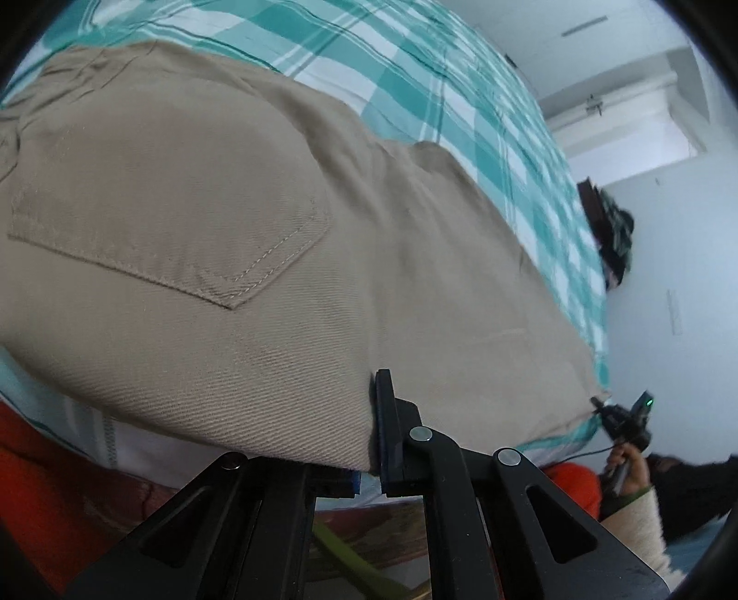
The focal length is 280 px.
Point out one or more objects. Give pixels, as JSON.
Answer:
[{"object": "back pocket", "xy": [185, 231]}]

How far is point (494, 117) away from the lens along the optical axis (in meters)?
0.435

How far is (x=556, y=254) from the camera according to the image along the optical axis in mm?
477

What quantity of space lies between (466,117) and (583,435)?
2.034 ft

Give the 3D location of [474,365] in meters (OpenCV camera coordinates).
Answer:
(0.084, 0.046, 0.207)

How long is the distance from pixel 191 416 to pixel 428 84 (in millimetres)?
455

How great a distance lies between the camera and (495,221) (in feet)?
0.891

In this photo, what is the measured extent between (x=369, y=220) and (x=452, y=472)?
0.148m

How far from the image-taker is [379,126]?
0.765 ft

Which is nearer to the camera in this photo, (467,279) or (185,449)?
(185,449)

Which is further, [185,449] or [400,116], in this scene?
[400,116]

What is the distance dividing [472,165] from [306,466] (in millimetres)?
376

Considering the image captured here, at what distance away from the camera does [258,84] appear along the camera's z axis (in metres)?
0.137

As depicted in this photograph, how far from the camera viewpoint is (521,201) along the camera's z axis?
1.324 ft

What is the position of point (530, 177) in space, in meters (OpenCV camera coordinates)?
(0.339, -0.262, 0.474)

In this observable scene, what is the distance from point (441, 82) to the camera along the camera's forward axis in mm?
342

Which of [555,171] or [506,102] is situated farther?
[555,171]

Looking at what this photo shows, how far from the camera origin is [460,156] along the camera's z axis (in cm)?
31.0
